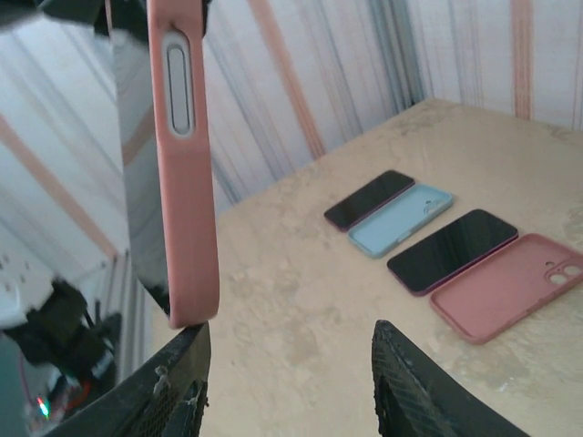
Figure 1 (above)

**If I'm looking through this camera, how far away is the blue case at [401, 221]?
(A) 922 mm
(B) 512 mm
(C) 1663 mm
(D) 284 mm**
(B) 512 mm

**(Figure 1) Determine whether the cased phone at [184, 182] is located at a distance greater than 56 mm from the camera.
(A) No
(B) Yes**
(B) Yes

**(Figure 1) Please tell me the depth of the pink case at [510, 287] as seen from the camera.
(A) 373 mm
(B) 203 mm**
(A) 373 mm

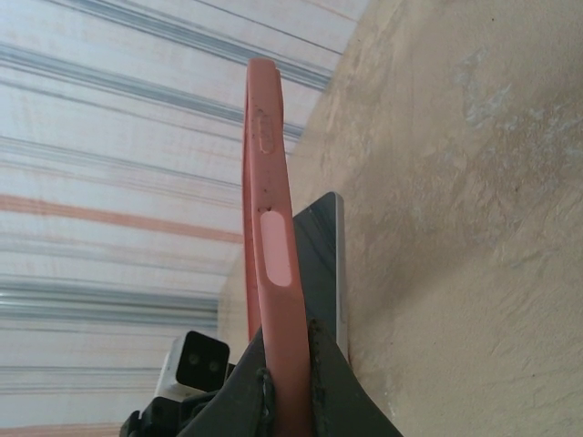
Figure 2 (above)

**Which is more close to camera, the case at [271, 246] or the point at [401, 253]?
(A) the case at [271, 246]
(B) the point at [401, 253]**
(A) the case at [271, 246]

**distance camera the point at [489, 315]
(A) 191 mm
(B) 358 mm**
(A) 191 mm

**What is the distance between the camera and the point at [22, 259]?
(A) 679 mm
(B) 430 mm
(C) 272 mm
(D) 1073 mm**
(A) 679 mm

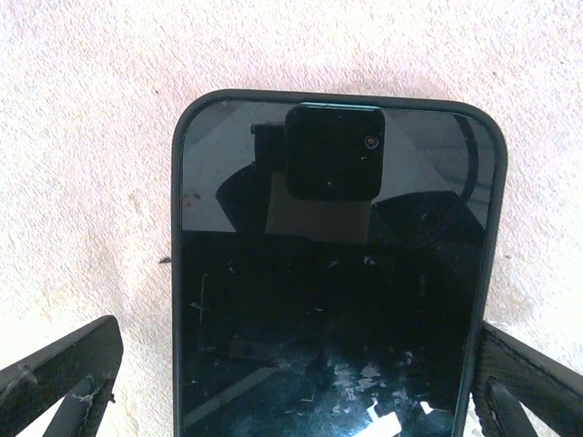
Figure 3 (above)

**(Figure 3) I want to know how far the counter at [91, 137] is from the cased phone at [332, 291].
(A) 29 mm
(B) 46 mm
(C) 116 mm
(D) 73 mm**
(D) 73 mm

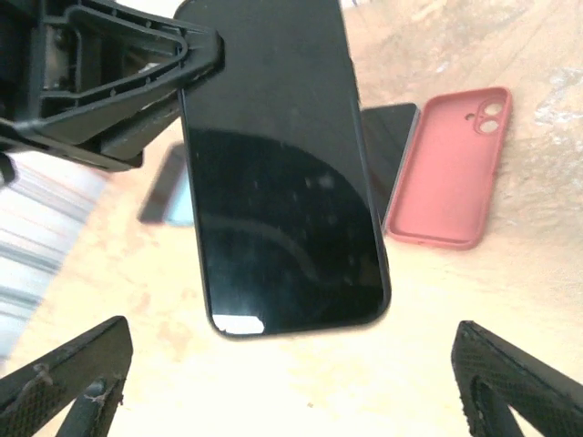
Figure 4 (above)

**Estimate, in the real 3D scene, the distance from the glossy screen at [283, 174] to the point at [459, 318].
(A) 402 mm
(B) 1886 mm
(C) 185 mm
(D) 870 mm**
(C) 185 mm

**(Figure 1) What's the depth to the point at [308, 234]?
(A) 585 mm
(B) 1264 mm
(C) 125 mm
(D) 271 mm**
(A) 585 mm

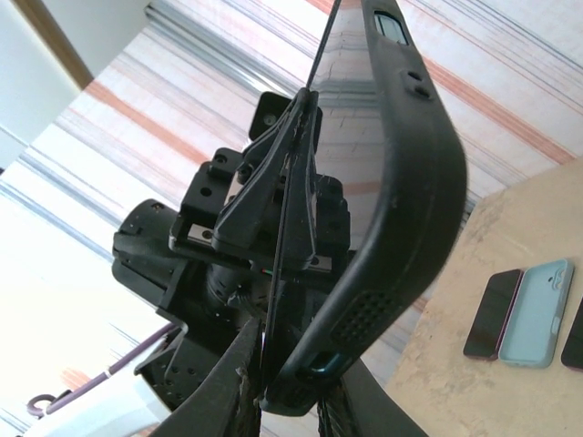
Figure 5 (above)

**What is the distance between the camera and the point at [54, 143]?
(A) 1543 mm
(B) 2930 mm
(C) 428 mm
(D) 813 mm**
(D) 813 mm

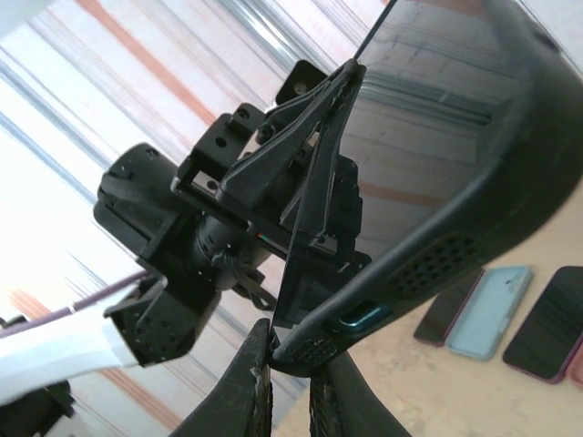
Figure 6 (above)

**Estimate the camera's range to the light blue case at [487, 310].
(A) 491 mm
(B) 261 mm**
(A) 491 mm

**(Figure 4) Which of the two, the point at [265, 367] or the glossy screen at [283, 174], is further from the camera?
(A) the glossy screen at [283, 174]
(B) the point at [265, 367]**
(B) the point at [265, 367]

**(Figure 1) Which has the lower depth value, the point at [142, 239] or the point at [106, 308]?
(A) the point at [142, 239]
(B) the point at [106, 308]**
(A) the point at [142, 239]

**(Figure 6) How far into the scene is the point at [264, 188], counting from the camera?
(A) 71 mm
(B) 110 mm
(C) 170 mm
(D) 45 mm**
(C) 170 mm

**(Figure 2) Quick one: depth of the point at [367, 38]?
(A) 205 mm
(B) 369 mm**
(B) 369 mm

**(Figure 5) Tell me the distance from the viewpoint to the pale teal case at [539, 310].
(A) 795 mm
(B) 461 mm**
(B) 461 mm

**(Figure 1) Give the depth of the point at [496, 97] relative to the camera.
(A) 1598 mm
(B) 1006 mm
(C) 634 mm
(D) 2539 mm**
(C) 634 mm

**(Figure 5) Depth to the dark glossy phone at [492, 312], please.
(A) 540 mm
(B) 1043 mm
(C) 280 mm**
(A) 540 mm

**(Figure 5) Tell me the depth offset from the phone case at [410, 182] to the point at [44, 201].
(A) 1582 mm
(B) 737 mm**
(B) 737 mm

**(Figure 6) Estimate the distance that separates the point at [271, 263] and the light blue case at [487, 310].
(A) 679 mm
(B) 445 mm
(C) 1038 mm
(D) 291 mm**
(B) 445 mm

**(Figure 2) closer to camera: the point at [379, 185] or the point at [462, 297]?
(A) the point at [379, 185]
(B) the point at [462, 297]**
(B) the point at [462, 297]

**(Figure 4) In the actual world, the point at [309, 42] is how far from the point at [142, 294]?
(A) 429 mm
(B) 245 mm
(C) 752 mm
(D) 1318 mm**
(A) 429 mm

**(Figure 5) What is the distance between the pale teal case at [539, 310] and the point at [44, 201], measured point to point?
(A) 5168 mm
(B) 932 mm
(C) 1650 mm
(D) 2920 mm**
(B) 932 mm

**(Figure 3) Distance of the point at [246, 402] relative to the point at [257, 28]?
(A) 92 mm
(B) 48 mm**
(A) 92 mm

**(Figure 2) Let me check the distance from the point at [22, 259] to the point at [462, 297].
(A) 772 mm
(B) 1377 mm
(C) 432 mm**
(A) 772 mm

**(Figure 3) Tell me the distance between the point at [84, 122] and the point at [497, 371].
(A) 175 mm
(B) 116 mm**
(B) 116 mm

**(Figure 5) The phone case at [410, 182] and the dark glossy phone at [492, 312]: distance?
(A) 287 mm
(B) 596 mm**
(B) 596 mm

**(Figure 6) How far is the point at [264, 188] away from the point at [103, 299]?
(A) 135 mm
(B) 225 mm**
(B) 225 mm

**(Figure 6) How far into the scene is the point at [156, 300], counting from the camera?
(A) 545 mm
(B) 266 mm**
(B) 266 mm

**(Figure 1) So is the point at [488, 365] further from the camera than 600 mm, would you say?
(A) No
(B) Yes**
(A) No

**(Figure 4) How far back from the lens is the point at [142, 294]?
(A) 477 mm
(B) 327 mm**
(A) 477 mm

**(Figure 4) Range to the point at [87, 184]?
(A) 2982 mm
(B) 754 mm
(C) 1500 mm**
(B) 754 mm

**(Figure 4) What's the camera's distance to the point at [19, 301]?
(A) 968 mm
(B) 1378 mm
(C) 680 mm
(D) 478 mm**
(C) 680 mm

